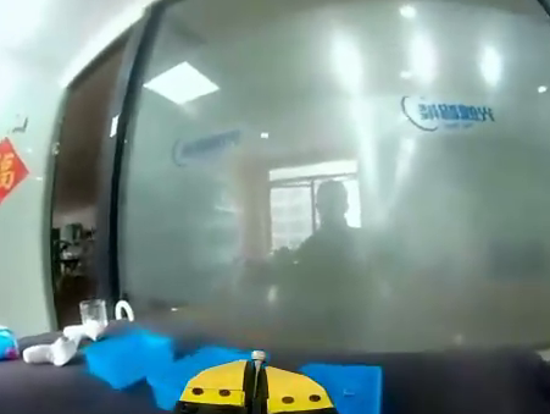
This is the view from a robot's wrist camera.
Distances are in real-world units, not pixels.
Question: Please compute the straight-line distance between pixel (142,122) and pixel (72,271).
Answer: They're about 99.4 centimetres apart.

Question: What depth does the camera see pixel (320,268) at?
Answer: Pixel (320,268) sits about 54.7 centimetres away.

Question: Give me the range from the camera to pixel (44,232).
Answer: Looks like 118.4 centimetres.

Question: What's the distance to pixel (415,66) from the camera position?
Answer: 50.4 centimetres or so.

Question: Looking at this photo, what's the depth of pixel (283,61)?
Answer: The camera is 64.3 centimetres from pixel (283,61).

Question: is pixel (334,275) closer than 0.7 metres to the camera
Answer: Yes.

